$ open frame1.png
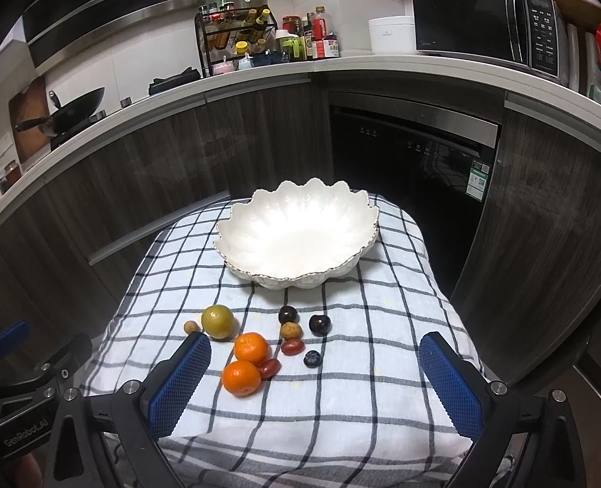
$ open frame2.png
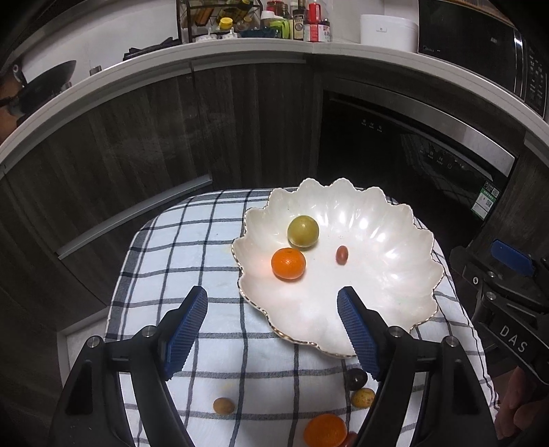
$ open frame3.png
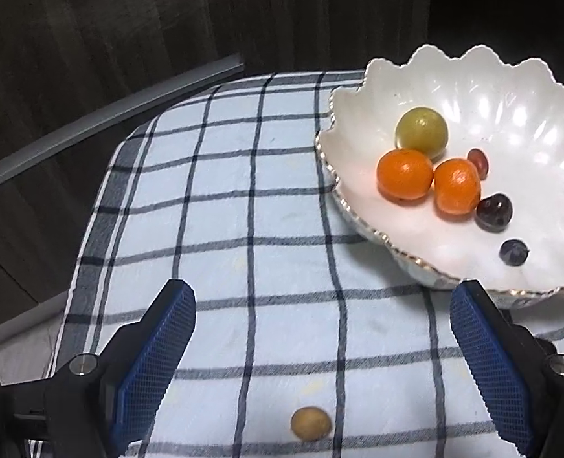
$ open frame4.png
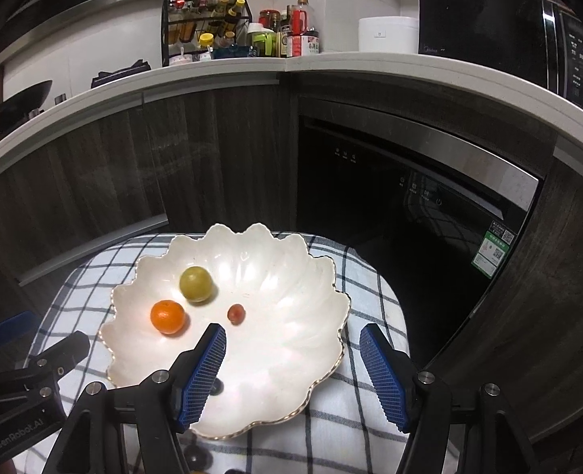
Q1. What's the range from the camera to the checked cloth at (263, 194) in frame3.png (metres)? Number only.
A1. 0.348

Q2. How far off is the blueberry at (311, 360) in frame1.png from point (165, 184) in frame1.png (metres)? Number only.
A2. 0.699

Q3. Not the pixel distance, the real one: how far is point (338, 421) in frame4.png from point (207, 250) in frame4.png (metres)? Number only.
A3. 0.283

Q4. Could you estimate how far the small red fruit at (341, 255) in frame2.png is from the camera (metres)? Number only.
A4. 0.299

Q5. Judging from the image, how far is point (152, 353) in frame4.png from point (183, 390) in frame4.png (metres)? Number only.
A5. 0.240

